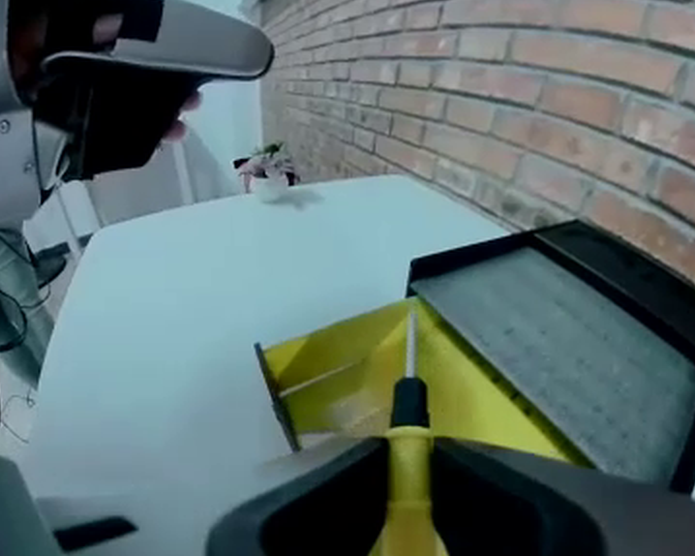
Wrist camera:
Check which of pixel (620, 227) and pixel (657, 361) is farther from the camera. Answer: Pixel (620, 227)
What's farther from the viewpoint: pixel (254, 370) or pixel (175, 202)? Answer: Pixel (175, 202)
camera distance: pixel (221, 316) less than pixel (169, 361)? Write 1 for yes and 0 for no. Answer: 0
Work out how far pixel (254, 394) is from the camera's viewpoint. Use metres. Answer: 0.199 m
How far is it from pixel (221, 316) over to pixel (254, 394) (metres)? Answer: 0.091 m
